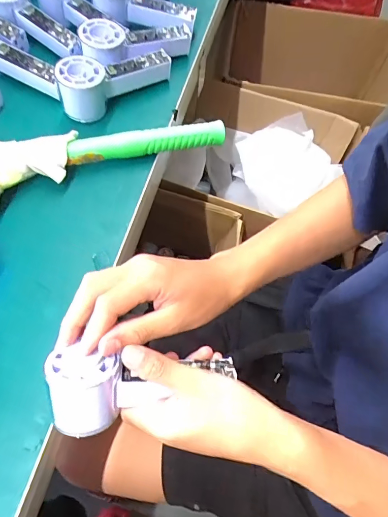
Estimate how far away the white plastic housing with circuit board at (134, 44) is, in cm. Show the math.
Edges: (78, 37), (190, 46)
Physical size ≈ 15.2 cm
Size in the image = √((190 − 78)² + (46 − 37)²) = 112 px
Focal length ≈ 360 px
Distance = focal length × physical size / size in the image = 360 × 15.2 / 112 = 48.9 cm
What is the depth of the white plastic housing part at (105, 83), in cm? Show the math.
Edges: (56, 83), (170, 75)
Physical size ≈ 14.6 cm
Size in the image = √((170 − 56)² + (83 − 75)²) = 114 px
Distance = focal length × physical size / size in the image = 360 × 14.6 / 114 = 46.1 cm
